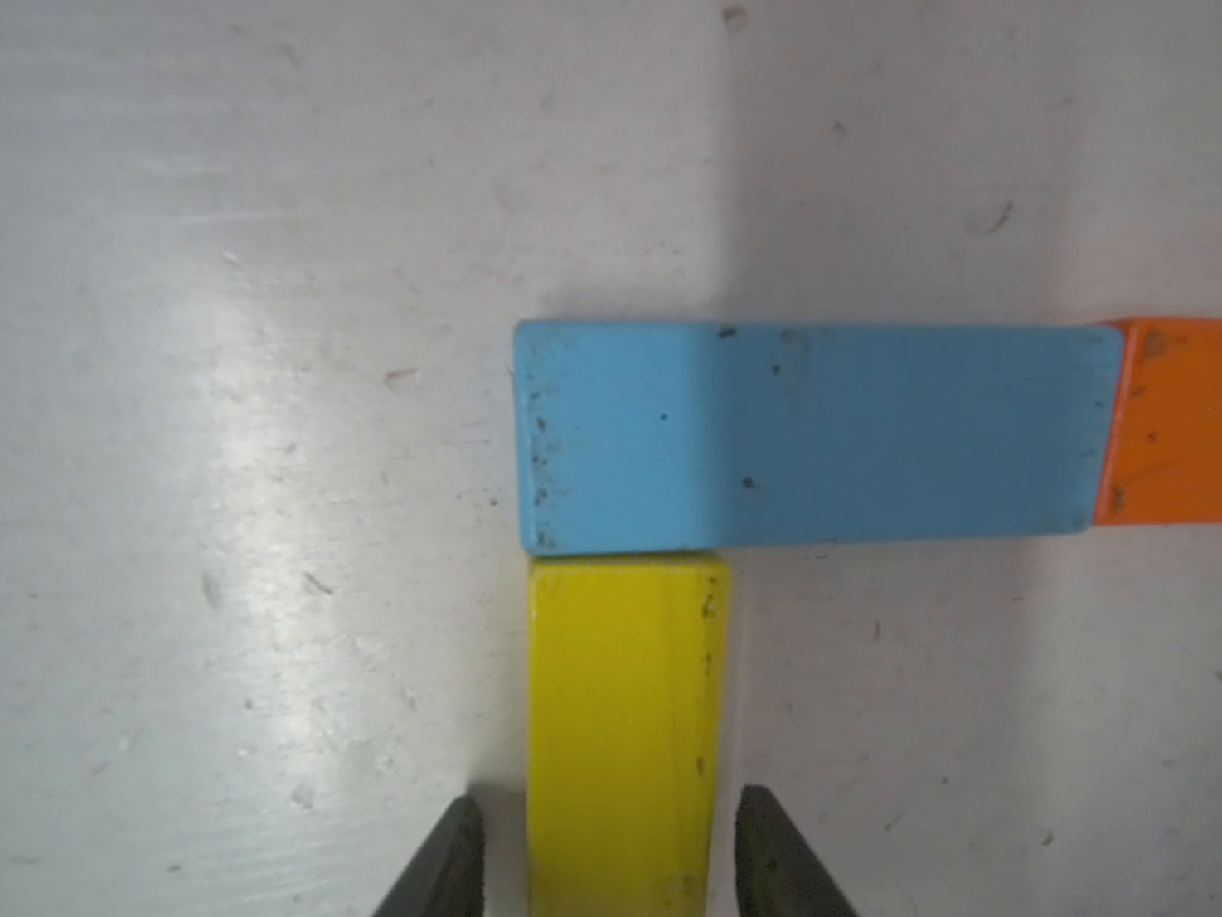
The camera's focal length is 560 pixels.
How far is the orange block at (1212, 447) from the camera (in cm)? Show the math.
Physical size ≈ 2.8 cm
Endpoints: (1212, 319), (1212, 522)
Size in the image = 522 − 319 = 203 px
Depth = focal length × physical size ÷ size in the image = 560 × 2.8 ÷ 203 = 7.7 cm
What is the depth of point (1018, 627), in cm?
10.0
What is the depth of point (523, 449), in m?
0.07
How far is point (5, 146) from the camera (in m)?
0.07
